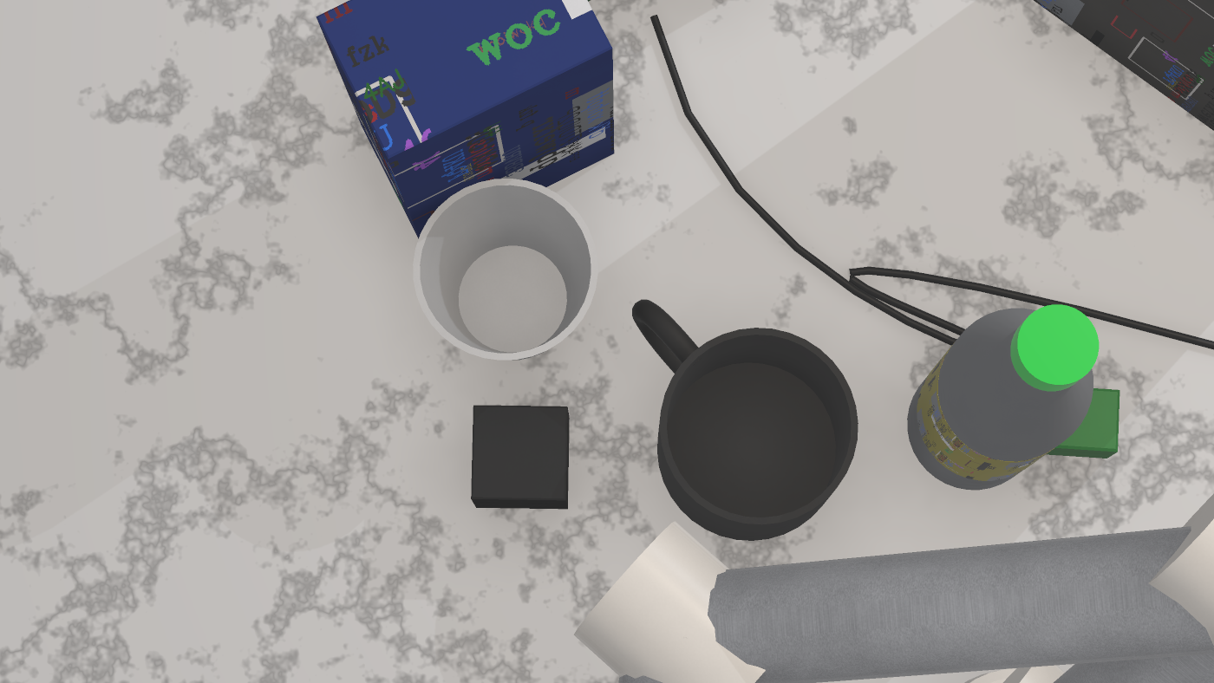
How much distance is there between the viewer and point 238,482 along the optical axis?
1.159 meters

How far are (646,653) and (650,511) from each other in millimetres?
199

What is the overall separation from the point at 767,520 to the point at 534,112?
0.198 meters

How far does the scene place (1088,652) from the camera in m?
0.909

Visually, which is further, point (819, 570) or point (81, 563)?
point (81, 563)

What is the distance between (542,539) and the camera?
1154 mm

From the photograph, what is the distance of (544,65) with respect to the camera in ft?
3.292

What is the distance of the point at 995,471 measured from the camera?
107.8cm

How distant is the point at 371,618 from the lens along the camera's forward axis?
1.149m

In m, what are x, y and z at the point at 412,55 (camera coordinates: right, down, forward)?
(-0.077, -0.113, 1.004)

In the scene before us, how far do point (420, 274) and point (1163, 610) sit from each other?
366 millimetres

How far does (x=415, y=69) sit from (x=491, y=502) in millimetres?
220

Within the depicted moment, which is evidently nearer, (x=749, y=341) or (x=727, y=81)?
(x=749, y=341)

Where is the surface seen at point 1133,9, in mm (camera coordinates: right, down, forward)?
(232, -147, 1120)

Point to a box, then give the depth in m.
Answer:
(474, 91), 1.002 m

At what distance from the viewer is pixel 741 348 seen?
1.120 m

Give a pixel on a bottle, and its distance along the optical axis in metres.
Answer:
[1004,395], 0.986 metres

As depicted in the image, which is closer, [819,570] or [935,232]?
[819,570]

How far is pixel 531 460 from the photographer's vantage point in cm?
111.8
